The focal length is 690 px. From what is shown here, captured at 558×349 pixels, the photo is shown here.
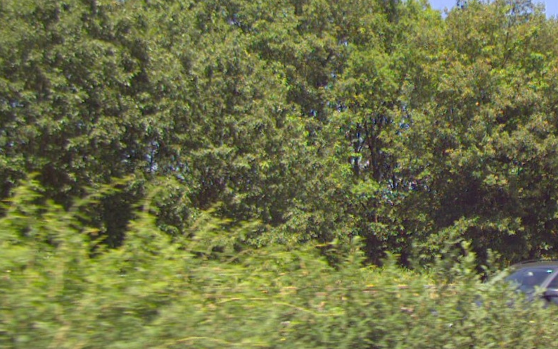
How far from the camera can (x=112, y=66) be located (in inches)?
999

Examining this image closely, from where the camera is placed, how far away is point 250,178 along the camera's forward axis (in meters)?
31.9

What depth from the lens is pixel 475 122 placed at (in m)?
37.3

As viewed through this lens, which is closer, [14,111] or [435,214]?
[14,111]

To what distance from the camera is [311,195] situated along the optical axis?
36953mm

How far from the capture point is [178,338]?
9.11 ft

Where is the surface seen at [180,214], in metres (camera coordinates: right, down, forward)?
(-3.68, 1.53, 28.06)

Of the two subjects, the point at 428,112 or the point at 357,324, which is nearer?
the point at 357,324

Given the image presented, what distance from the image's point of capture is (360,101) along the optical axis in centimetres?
4634

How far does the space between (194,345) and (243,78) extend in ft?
96.2

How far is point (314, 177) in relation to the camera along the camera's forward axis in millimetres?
36077

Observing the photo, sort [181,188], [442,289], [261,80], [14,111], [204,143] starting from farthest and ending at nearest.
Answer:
[261,80], [204,143], [181,188], [14,111], [442,289]

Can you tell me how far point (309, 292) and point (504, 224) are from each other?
35.2 metres

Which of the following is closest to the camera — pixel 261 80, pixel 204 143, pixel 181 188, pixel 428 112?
pixel 181 188

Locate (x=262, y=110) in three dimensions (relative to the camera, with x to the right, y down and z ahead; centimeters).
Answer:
(-57, -243, 2900)

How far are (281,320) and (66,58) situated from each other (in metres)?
21.7

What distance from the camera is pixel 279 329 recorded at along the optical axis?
4162mm

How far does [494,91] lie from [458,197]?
7.19 metres

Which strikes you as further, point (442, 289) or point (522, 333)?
point (442, 289)

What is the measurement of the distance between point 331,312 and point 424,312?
22.7 inches

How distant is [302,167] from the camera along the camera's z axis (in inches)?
1282

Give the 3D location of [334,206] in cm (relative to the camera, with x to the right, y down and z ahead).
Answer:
(311, 168, 3864)

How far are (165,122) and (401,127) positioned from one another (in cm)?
1655
